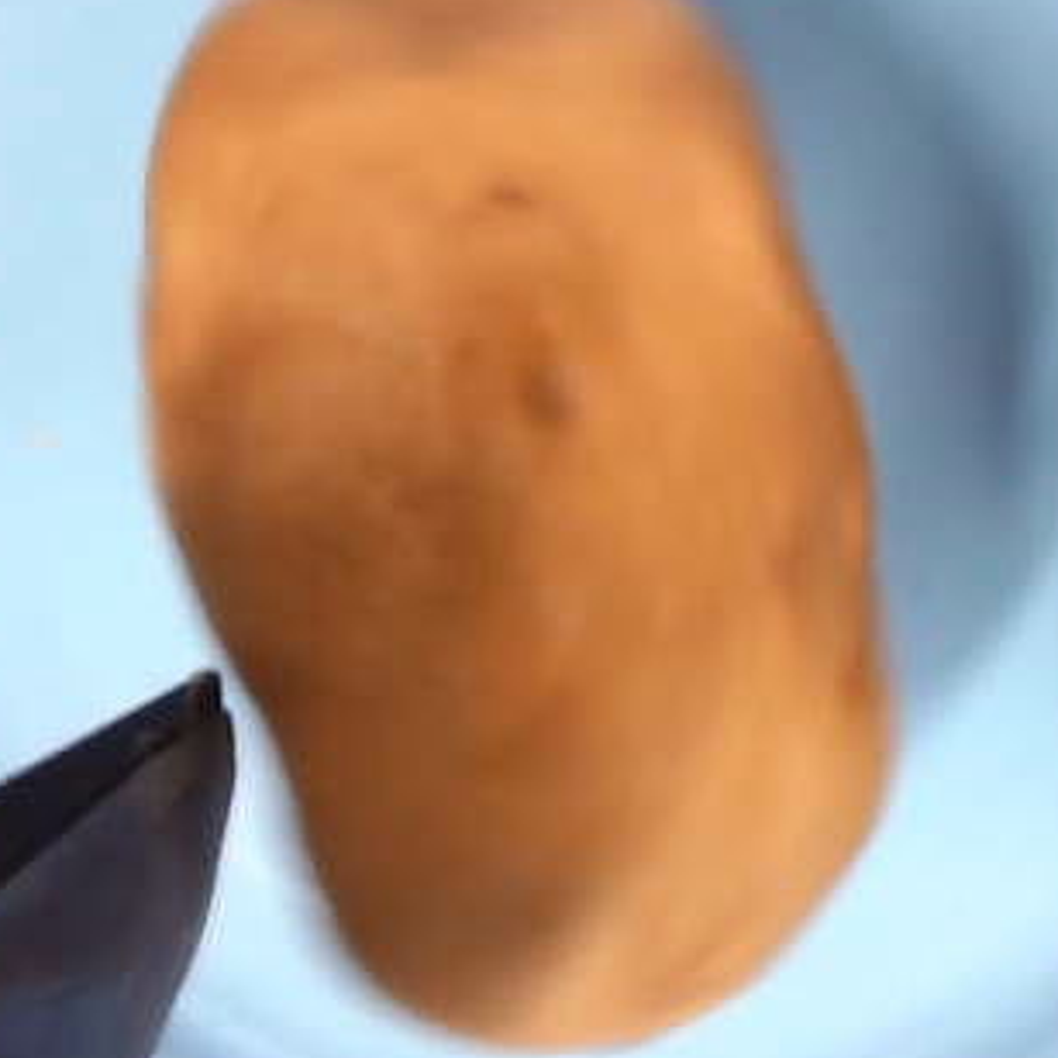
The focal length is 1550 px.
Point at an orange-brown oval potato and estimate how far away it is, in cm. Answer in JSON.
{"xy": [511, 456], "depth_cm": 11.1}
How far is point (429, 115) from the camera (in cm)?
11.5
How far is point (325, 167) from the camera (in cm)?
11.4
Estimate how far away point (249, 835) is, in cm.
17.4
